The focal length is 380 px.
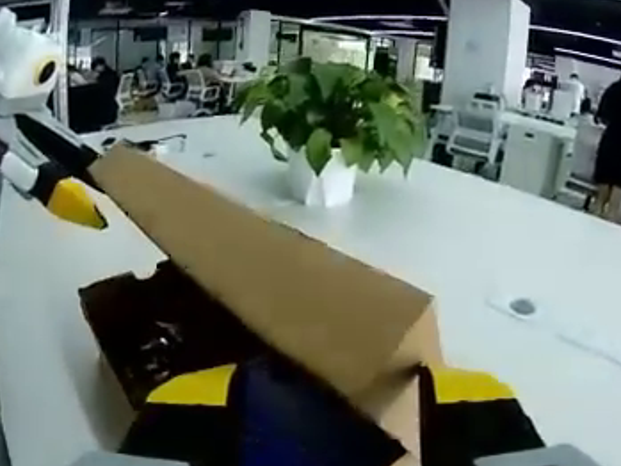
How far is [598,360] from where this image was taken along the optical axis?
1.143 ft

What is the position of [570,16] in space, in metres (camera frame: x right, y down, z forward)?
(4.273, -3.497, 4.301)

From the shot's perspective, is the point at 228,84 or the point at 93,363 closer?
the point at 93,363

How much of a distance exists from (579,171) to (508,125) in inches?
29.03

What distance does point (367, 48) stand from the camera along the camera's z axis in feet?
18.806

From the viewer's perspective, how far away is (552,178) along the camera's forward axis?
2684mm

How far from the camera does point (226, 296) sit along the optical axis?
142 mm

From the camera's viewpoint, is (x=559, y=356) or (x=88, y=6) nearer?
(x=559, y=356)

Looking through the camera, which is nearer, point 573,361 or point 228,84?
point 573,361

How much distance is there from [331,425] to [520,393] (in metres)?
0.232

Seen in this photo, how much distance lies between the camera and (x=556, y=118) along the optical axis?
13.923 feet

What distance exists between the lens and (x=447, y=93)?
5.122 m

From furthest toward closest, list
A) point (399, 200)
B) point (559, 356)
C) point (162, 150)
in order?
point (162, 150) → point (399, 200) → point (559, 356)

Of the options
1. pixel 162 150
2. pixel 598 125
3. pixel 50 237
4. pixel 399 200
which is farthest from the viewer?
pixel 598 125

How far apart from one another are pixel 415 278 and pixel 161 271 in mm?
352

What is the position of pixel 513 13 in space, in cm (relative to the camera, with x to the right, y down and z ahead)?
(293.4, -315.5, 417.0)

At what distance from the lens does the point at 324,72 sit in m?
0.592

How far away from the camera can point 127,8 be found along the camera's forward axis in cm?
507.3

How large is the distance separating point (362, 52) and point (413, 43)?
2.965 feet

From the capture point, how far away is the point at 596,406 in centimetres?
28.5

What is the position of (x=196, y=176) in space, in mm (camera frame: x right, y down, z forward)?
(-288, -138, 909)

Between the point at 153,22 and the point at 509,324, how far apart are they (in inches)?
274.12

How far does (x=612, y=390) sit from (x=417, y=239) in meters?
0.427
